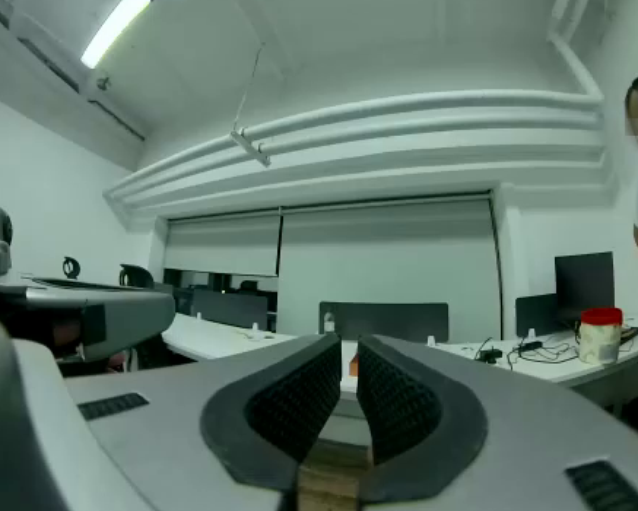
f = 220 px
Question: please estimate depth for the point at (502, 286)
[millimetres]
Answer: Seen from the camera, the point at (502, 286) lies at a depth of 1237 mm.

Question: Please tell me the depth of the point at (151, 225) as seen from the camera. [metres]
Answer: Relative to the camera, the point at (151, 225) sits at a depth of 2.720 m.

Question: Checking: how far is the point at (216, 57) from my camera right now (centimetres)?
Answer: The point at (216, 57) is at a depth of 181.6 cm.

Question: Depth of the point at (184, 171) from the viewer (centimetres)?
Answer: The estimated depth of the point at (184, 171) from the camera is 192.7 cm.

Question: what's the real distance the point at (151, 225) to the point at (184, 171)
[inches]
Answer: The distance of the point at (151, 225) from the point at (184, 171) is about 52.7 in.

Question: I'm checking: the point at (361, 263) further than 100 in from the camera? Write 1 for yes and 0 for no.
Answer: 0

